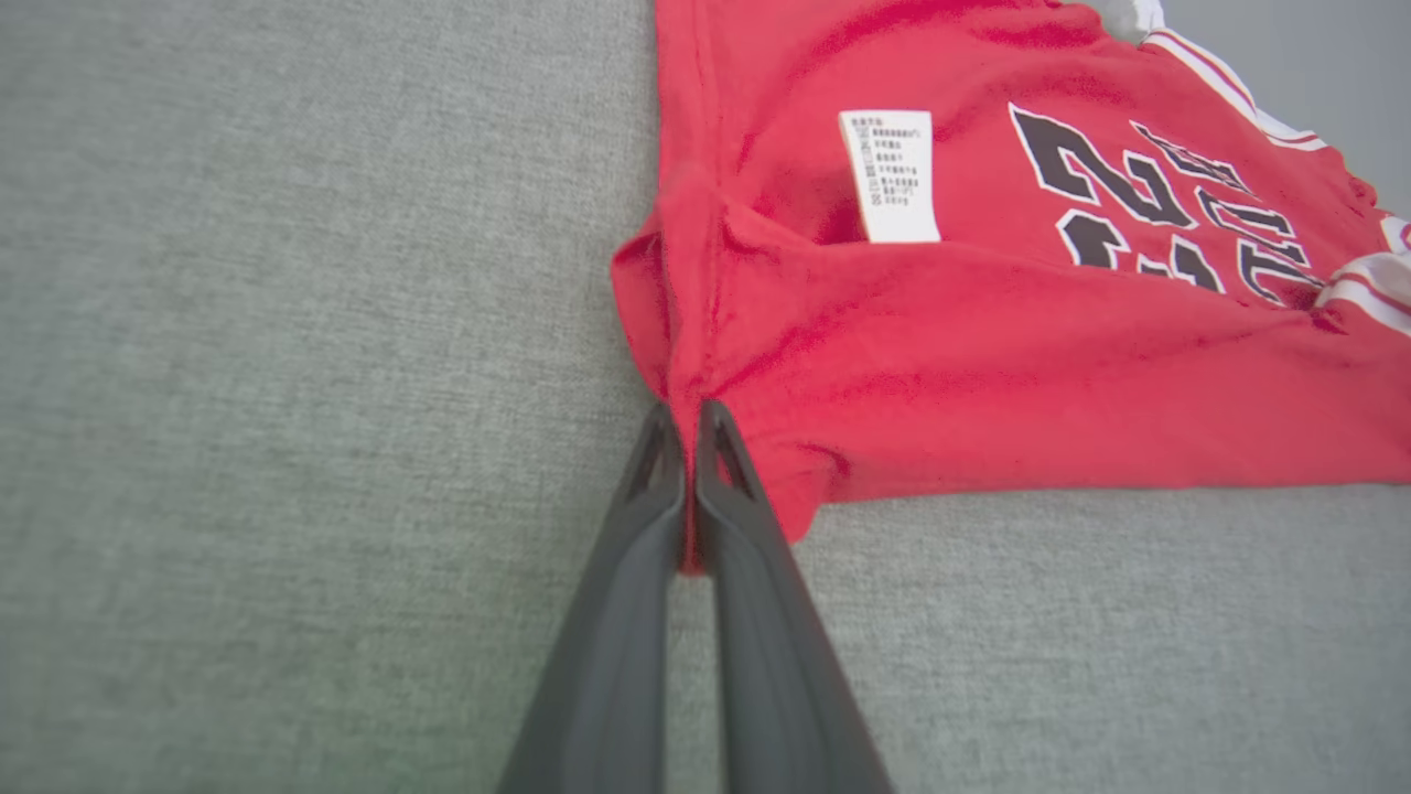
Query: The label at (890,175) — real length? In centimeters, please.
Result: 3.5 centimeters.
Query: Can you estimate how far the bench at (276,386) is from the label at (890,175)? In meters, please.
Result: 0.144 meters.
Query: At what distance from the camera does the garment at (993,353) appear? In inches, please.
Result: 5.7 inches.
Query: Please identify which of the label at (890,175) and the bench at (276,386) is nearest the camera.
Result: The bench.
